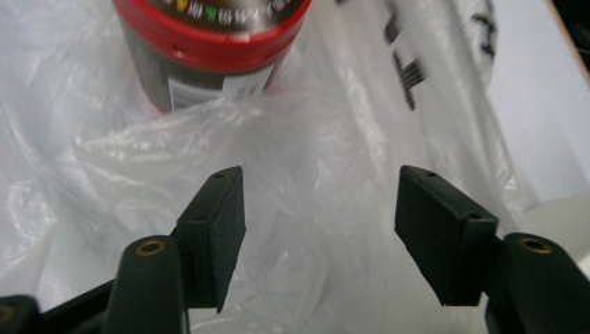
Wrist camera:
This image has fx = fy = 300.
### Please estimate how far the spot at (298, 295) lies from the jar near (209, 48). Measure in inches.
4.7 inches

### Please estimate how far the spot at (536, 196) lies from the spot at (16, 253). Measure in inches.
11.9 inches

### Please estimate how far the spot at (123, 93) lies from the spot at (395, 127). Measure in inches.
6.0 inches

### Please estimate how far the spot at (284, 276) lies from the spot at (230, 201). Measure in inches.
3.1 inches

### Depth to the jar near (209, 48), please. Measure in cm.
8.6 centimeters

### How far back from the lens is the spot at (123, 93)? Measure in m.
0.141 meters

